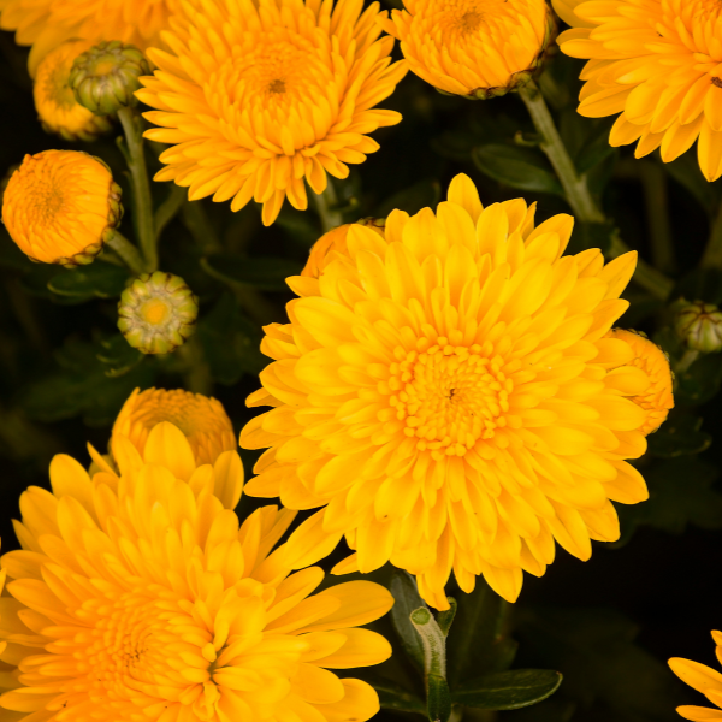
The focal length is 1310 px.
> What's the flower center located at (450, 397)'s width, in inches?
0.7 inches
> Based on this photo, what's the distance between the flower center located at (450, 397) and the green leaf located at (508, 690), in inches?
2.0 inches
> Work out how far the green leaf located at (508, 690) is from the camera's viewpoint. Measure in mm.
216 millimeters
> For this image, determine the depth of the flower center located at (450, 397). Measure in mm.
203 millimeters
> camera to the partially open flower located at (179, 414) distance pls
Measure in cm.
22.1 centimeters
